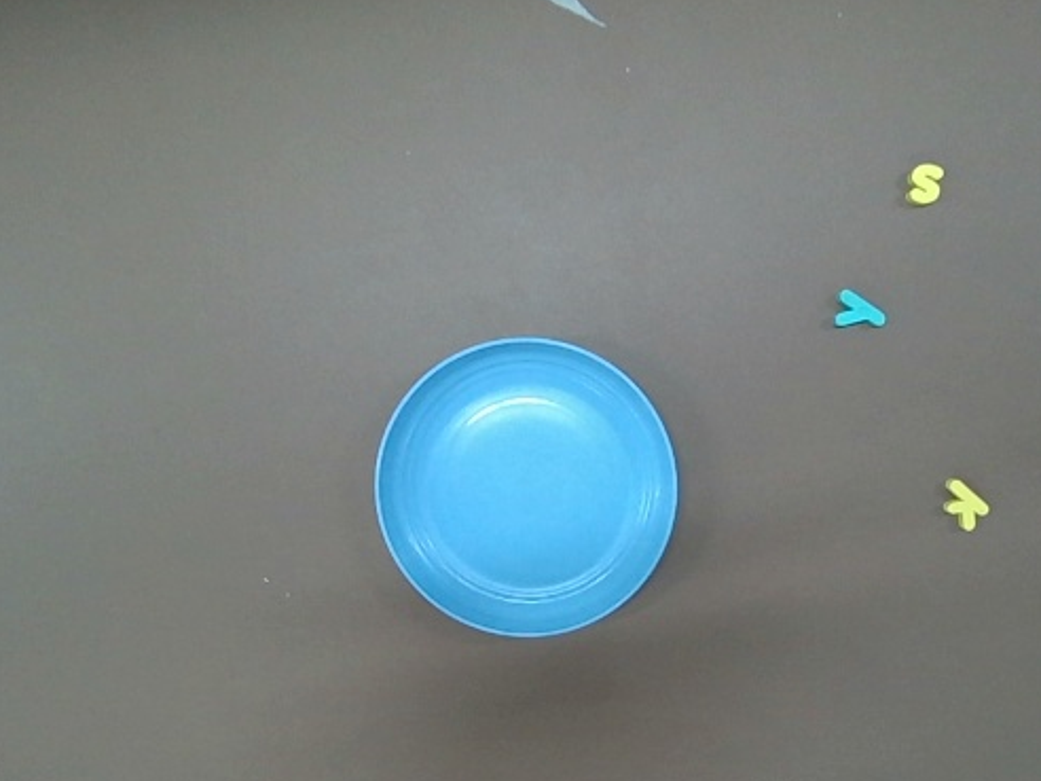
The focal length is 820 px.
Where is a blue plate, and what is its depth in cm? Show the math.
Location: (527, 485)
Edges: (375, 487), (678, 487)
Size in pixels = 678 - 375 = 303 px
Physical size ≈ 19.7 cm
Depth = focal length * physical size / size in pixels = 820 * 19.7 / 303 = 53.3 cm
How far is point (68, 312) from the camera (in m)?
0.546
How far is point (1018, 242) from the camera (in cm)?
53.5
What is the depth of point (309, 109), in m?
0.526
